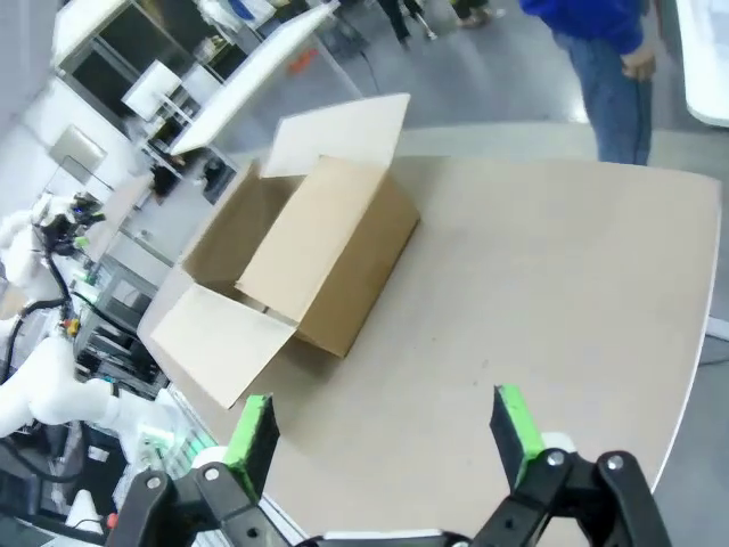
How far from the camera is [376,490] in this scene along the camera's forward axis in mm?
424

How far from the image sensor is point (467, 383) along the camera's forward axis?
1.426ft

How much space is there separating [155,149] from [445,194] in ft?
15.605

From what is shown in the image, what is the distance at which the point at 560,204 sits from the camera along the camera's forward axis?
18.86 inches

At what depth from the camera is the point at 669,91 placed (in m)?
1.429

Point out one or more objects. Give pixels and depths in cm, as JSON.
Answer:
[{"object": "box", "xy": [302, 244], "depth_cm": 53.3}]

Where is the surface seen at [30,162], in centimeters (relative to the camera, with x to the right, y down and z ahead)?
(-487.3, -176.1, 434.8)

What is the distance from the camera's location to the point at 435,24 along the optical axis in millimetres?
3107

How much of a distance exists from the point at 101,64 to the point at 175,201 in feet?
9.929

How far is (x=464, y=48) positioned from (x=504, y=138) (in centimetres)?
121.3

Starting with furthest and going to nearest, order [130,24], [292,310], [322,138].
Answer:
[130,24]
[322,138]
[292,310]

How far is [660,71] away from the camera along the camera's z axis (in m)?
1.513

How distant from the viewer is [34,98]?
13.514 ft

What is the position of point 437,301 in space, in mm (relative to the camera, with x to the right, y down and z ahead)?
(93, 23, 517)

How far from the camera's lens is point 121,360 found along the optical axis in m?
2.327

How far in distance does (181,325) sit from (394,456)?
42.1 cm

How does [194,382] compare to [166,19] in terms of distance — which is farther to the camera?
[166,19]

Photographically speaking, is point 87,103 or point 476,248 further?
point 87,103
